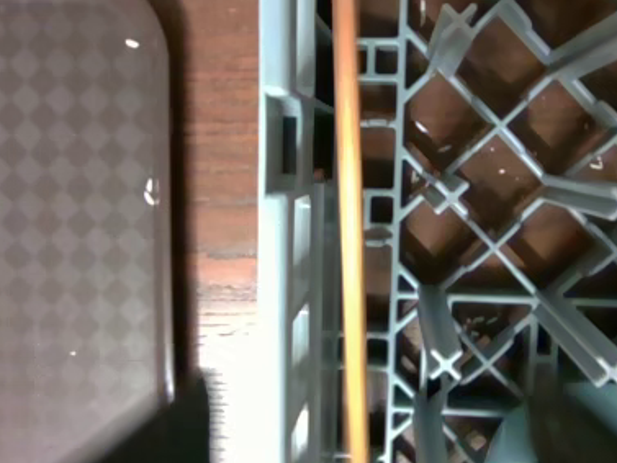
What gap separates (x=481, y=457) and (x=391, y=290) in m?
0.092

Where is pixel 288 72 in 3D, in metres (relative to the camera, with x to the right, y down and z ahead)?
(-0.005, -0.048, 0.162)

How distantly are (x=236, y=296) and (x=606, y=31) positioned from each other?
0.205m

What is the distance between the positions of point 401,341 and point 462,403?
4.3cm

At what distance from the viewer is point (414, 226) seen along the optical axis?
253mm

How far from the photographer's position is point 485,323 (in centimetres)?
25.1

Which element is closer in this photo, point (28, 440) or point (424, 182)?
point (424, 182)

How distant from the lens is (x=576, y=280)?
0.774 ft

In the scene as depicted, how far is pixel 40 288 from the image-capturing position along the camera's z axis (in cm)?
29.4

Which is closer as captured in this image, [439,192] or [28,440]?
[439,192]

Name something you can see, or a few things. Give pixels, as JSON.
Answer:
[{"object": "thin wooden chopstick", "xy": [346, 220]}]

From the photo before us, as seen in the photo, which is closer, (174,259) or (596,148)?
(596,148)

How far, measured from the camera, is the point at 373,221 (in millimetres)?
252

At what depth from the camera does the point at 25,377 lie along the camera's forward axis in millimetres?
302

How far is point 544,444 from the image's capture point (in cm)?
7.4

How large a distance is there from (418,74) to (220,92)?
0.319ft

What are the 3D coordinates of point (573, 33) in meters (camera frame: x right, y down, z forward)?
(0.122, -0.091, 0.229)

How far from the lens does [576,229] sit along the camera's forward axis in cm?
24.0
